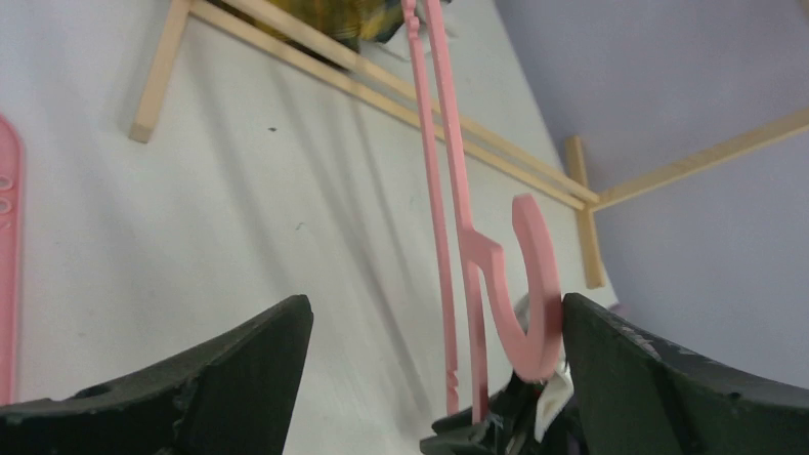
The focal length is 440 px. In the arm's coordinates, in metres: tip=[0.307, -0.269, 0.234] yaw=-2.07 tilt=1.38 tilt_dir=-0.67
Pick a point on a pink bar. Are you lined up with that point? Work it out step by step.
Pink bar: pixel (10, 143)
Going straight down, the gripper lands at: (227, 381)
Error right in the picture ≈ -0.150 m
Error up in the picture ≈ 0.125 m
Picture right, in the arm's axes = (cos(yaw), sin(yaw)) = (cos(-2.07), sin(-2.07)) = (-0.479, -0.878)
Picture up, in the arm's axes = (-sin(yaw), cos(yaw)) = (0.878, -0.479)
Move = error right * picture right + error up * picture up = -0.150 * (-0.479, -0.878) + 0.125 * (0.878, -0.479) = (0.182, 0.072) m
Target = tip + move = (0.307, -0.269) + (0.182, 0.072) = (0.489, -0.197) m
Length of the move = sqrt(0.182^2 + 0.072^2) = 0.196 m
Lined up (within 0.02 m)? 0.196 >= 0.02, so no
